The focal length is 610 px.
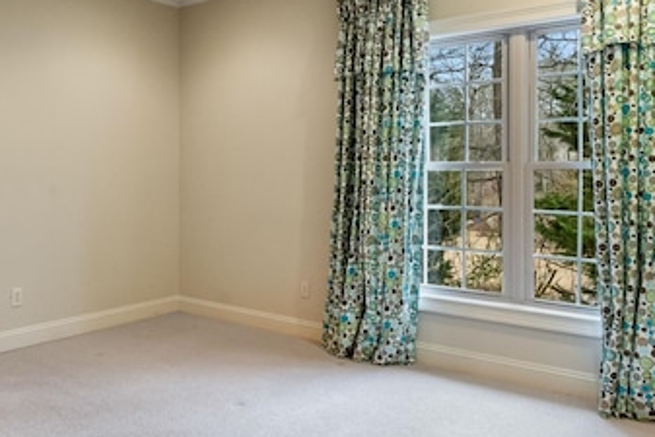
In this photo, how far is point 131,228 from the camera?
188 inches

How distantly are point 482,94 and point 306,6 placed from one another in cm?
145

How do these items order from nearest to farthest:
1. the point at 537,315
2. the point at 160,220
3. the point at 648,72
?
the point at 648,72
the point at 537,315
the point at 160,220

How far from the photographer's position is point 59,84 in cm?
420

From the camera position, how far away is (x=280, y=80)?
446cm

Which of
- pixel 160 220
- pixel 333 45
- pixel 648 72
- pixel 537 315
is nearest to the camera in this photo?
pixel 648 72

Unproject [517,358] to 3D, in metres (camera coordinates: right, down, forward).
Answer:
(1.07, 0.78, 3.61)

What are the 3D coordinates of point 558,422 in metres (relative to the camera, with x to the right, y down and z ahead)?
(1.09, 0.96, 3.07)

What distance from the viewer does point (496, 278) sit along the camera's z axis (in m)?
3.78

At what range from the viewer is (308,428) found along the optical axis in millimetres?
2942

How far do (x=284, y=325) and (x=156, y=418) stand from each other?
5.44 feet

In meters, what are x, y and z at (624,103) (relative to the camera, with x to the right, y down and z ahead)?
(1.45, -0.57, 3.04)

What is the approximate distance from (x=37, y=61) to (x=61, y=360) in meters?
2.04

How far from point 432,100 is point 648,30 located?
1.31 metres

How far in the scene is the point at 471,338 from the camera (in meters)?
3.77

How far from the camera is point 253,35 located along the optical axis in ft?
15.0

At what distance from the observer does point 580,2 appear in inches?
125

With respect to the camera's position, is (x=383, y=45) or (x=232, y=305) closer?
(x=383, y=45)

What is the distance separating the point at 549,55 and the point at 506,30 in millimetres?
282

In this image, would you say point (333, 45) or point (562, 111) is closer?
point (562, 111)

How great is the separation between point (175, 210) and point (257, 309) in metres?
1.16

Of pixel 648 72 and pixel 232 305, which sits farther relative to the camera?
pixel 232 305

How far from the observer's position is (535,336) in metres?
3.55
